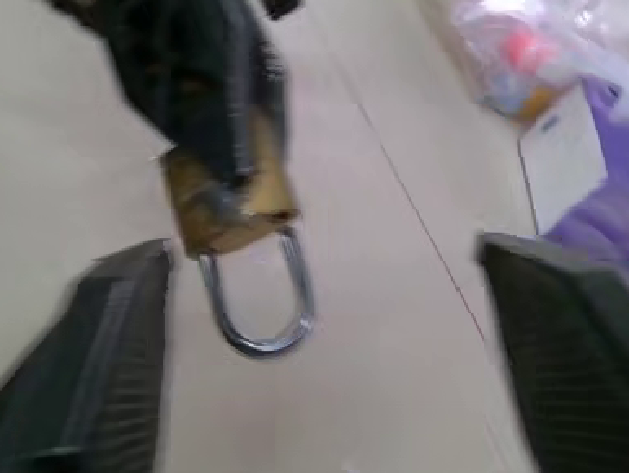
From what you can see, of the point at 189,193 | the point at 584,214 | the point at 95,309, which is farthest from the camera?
the point at 584,214

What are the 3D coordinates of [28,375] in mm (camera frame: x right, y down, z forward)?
(-29, 14, 63)

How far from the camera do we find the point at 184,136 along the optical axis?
0.13 m

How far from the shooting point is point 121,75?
13.5 cm

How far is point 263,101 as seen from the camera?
13.6 cm

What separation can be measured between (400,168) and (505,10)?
0.543 ft

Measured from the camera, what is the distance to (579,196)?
0.37 metres

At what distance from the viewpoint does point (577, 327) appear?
0.242 ft

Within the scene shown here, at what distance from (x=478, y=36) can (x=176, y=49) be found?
0.37m

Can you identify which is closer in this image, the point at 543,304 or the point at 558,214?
the point at 543,304

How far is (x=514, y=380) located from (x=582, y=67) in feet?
1.28

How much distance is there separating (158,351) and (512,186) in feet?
1.19

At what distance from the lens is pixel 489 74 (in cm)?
44.1

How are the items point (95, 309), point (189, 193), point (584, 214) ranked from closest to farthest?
point (95, 309)
point (189, 193)
point (584, 214)

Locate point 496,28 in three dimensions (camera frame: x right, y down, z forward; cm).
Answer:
(12.3, -14.2, 44.7)

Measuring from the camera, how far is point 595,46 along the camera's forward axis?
1.443 feet

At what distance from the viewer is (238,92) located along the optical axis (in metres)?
0.12

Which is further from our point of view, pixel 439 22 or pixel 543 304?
pixel 439 22

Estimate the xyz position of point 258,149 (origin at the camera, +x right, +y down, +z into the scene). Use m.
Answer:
(-0.011, -0.018, 0.129)

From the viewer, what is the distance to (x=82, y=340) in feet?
0.22

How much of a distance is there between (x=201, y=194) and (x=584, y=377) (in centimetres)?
8.1

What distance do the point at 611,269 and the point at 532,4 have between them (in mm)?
437

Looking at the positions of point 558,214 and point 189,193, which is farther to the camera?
point 558,214
